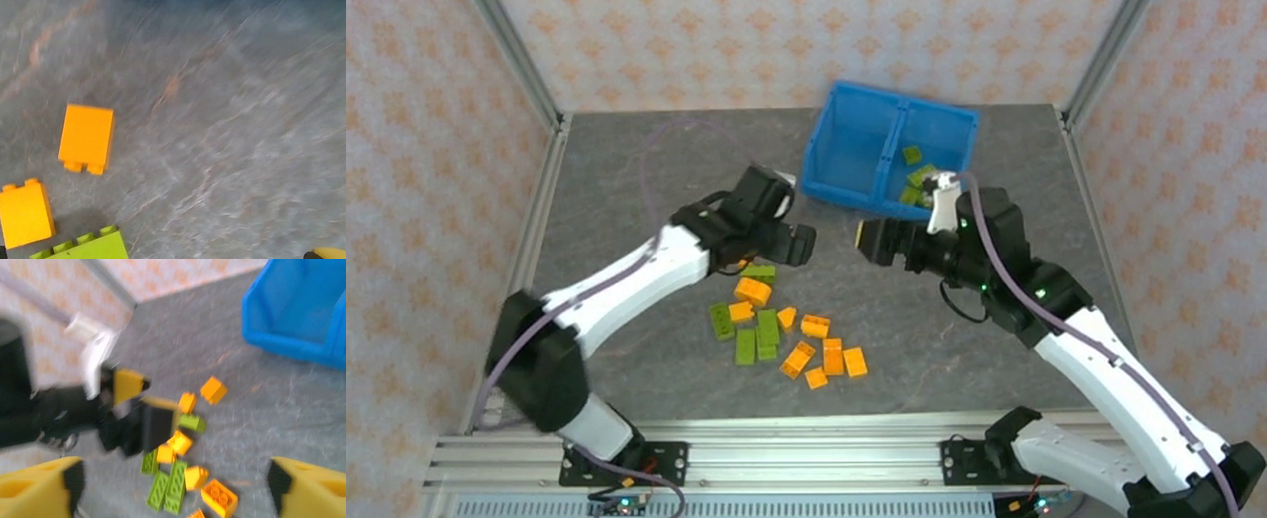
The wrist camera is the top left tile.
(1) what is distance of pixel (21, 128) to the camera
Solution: The depth of pixel (21, 128) is 0.247 m.
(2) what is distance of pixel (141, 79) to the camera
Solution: In this image, the depth of pixel (141, 79) is roughly 0.267 m.
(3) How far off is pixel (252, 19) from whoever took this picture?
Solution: Looking through the camera, pixel (252, 19) is about 0.290 m away.
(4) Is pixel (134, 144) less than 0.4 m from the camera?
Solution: Yes
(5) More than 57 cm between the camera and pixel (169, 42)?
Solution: No
